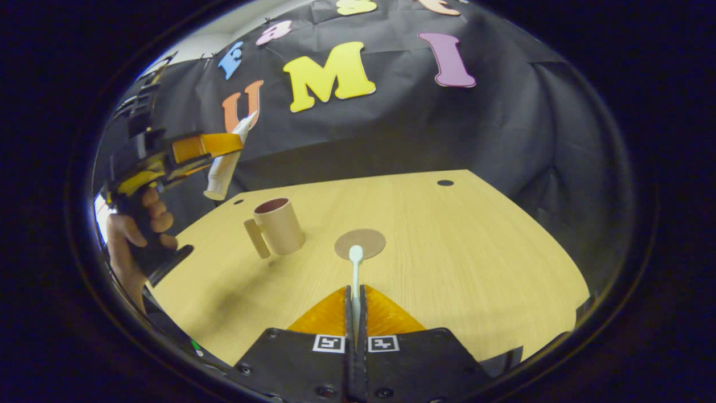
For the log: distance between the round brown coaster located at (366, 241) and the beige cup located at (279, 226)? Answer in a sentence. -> The beige cup located at (279, 226) lies at a distance from the round brown coaster located at (366, 241) of about 15.8 centimeters.
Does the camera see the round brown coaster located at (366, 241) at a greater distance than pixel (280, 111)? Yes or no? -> no
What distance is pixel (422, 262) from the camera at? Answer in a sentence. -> The distance from the camera to pixel (422, 262) comes out to 24.6 centimeters.
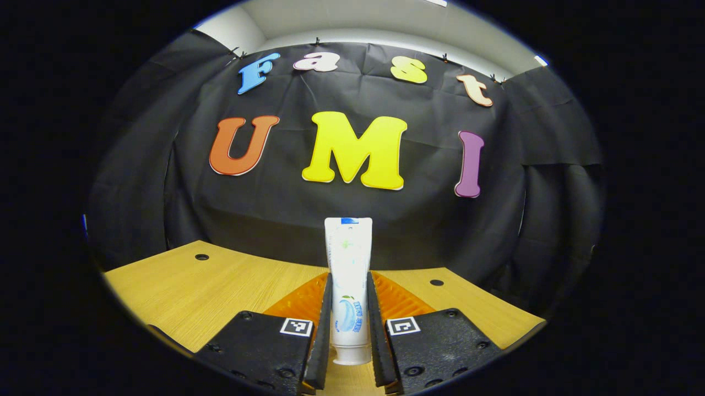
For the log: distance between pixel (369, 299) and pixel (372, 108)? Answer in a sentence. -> Pixel (372, 108) lies at a distance from pixel (369, 299) of about 68.5 centimeters.
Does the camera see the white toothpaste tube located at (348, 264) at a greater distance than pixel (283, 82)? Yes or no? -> no
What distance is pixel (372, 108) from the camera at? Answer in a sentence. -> The distance from the camera to pixel (372, 108) comes out to 58.1 centimeters.
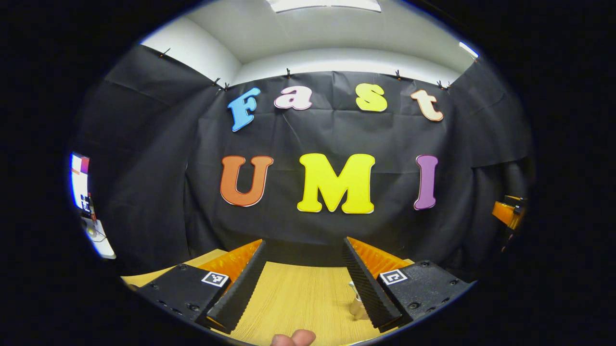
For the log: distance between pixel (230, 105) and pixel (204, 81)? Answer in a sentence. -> Pixel (204, 81) lies at a distance from pixel (230, 105) of about 34.8 centimeters.
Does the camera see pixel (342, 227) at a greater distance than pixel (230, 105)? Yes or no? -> no
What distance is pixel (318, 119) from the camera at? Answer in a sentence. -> The distance from the camera to pixel (318, 119) comes out to 64.7 centimeters.
